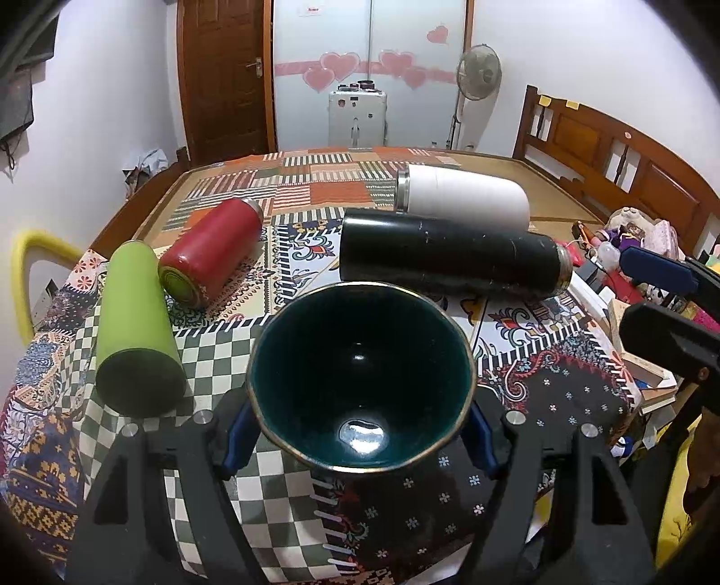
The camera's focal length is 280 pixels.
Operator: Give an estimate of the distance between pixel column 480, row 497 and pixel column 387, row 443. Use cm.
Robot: It comes to 7.3 cm.
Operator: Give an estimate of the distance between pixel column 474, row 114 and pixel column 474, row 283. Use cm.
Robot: It comes to 211.4 cm.
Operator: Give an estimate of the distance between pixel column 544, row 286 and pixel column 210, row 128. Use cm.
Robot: It comes to 284.1 cm.
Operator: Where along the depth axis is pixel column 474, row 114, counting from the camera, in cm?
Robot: Roughly 166.2 cm.
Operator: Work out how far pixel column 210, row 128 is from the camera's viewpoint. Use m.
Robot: 2.005 m, roughly.
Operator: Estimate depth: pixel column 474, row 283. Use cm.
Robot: It's about 20.9 cm away.
